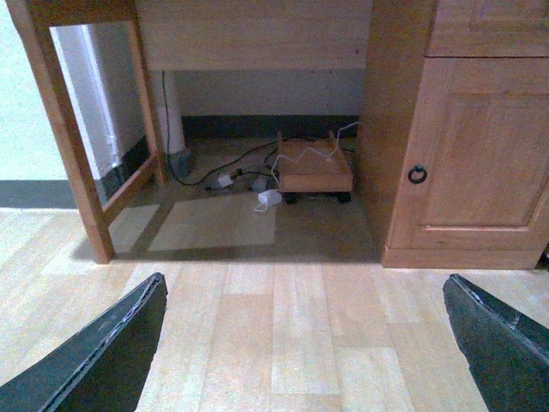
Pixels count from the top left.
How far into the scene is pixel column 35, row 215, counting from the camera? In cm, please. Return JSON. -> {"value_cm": 116}
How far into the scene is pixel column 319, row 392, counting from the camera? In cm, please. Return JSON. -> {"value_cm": 63}
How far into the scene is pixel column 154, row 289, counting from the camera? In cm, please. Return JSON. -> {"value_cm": 9}
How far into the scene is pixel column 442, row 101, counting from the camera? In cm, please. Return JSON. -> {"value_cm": 70}
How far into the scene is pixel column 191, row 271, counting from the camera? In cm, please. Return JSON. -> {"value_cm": 92}
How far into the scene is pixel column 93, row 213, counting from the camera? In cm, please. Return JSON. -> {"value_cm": 84}
